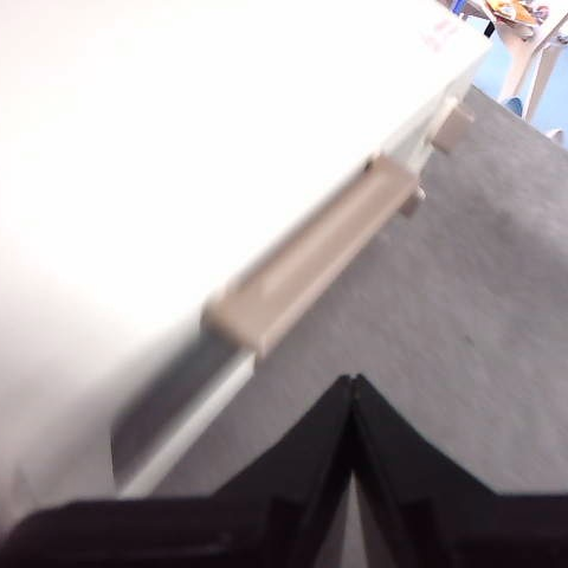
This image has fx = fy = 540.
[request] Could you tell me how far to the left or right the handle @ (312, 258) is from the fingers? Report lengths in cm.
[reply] left by 1.7 centimeters
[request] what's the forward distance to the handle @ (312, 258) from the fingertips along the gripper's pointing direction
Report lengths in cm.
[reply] 11.3 centimeters
